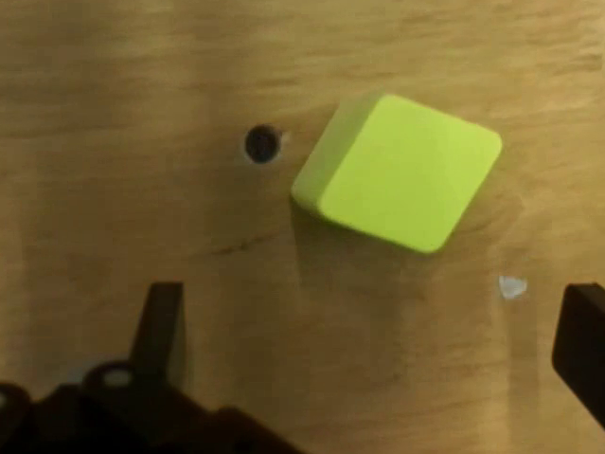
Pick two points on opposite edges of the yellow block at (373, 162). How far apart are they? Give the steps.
Real size ~ 3.8 cm
Opposite edges: (317, 141), (472, 199)
Size in the image = sqrt((472 - 317)**2 + (199 - 141)**2) = 165 px
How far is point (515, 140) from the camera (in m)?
0.172
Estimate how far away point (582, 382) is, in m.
0.150
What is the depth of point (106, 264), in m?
0.170
